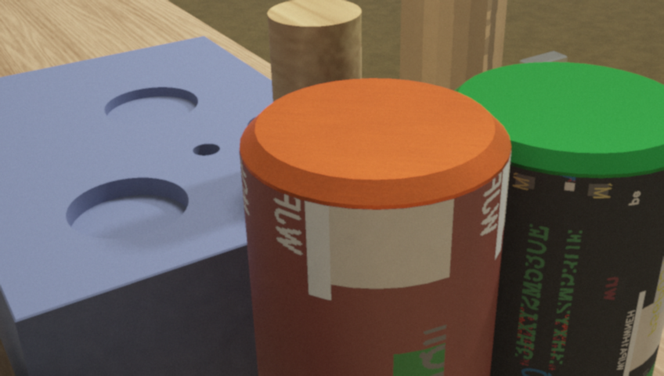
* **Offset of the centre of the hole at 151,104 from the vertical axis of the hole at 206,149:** 2 inches
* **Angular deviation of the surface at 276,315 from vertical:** 0 degrees
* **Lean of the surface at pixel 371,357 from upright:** 0 degrees
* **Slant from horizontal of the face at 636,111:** 0 degrees
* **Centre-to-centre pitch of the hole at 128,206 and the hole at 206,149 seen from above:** 2 inches
